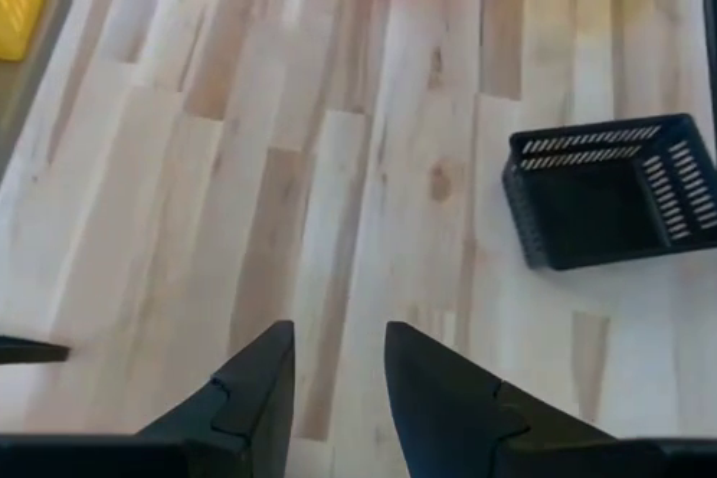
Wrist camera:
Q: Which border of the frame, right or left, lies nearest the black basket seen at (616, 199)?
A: right
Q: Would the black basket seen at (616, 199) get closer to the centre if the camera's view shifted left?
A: no
